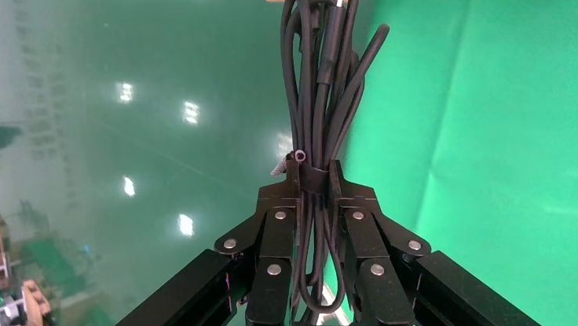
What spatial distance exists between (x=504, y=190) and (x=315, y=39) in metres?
0.233

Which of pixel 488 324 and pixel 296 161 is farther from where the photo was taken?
pixel 296 161

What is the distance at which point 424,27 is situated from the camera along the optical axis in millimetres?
301

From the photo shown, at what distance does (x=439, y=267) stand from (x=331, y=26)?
103 mm

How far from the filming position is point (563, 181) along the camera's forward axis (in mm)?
260

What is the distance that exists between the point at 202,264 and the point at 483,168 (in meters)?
0.276

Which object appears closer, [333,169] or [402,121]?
[333,169]

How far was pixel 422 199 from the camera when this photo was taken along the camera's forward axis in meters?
0.335

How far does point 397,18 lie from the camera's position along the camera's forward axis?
0.313m

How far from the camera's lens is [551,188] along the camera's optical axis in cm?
26.6

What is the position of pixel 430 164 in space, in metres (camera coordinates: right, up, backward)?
(0.135, -0.002, -0.322)

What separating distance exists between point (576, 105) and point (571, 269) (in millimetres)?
132

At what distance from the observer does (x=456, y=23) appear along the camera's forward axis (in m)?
0.284

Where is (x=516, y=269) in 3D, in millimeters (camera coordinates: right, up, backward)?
(201, -95, -294)

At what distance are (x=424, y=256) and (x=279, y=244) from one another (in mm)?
44

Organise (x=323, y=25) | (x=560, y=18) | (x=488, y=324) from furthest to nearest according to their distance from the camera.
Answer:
(x=560, y=18) → (x=323, y=25) → (x=488, y=324)

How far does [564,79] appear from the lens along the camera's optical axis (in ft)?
0.811

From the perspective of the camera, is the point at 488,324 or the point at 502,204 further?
the point at 502,204

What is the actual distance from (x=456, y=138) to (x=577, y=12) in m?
0.120

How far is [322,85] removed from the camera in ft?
0.494

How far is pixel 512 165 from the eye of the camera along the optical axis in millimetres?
280

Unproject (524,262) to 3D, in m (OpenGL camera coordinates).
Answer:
(0.204, -0.087, -0.289)

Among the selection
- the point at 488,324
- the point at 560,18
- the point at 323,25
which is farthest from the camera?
the point at 560,18
